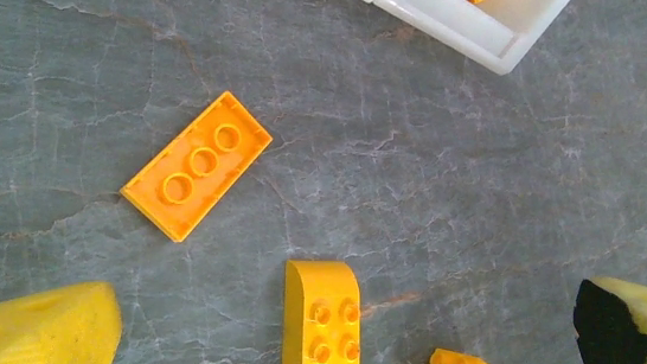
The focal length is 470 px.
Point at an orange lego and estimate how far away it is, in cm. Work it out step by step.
Location: (179, 186)
Opposite edges: (149, 217), (250, 115)
Apparent size = √((250 − 149)² + (217 − 115)²) = 144 px
Real size ≈ 6.4 cm
Depth = focal length × real size / apparent size = 470 × 6.4 / 144 = 20.9 cm
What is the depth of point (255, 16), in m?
0.25
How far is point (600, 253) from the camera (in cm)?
39.9
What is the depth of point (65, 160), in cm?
18.4
